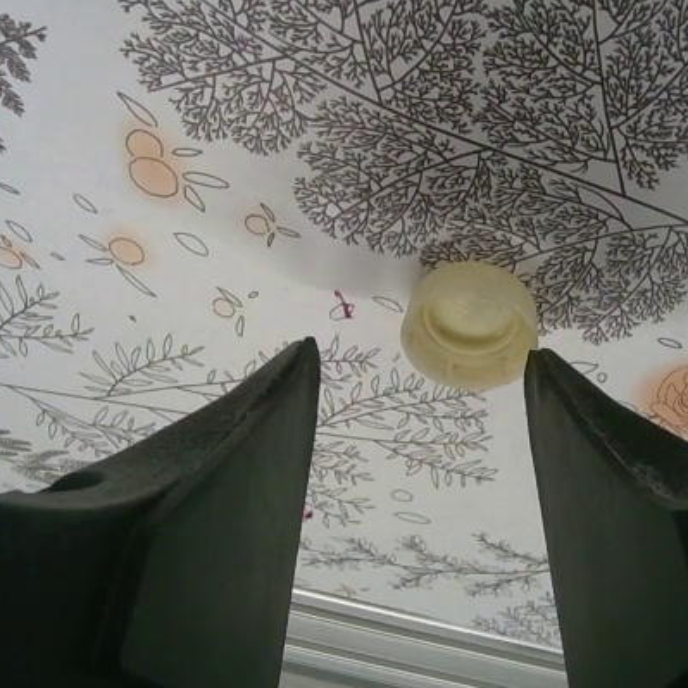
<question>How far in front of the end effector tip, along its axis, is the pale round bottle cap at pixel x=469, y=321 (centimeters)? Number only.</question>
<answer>0.9</answer>
